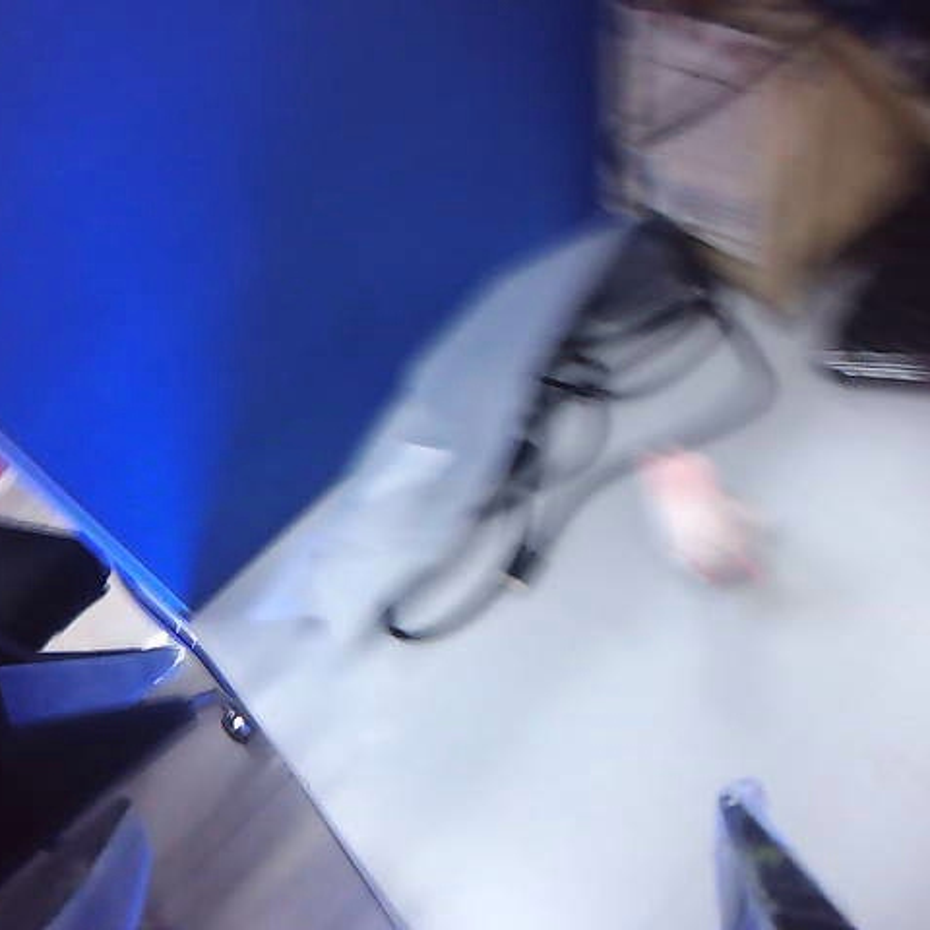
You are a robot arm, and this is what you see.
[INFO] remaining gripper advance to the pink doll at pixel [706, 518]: 8 in
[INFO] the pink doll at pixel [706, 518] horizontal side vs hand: right
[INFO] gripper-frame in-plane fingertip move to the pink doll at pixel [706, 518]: 3 in right / 4 in down
